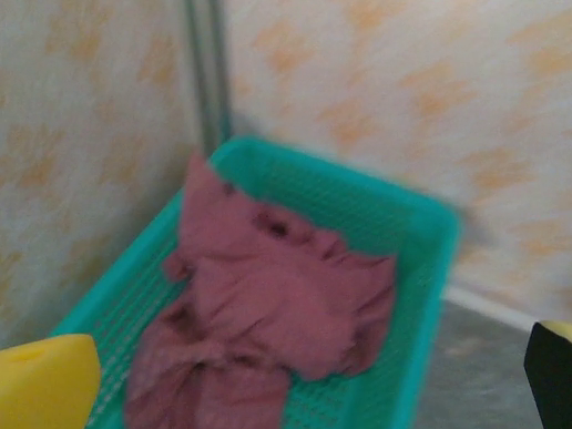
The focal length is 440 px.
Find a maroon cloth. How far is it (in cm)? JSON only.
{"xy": [279, 300], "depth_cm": 39.7}
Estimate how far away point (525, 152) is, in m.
0.370
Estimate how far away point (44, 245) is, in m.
0.336
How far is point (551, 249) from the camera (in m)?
0.425
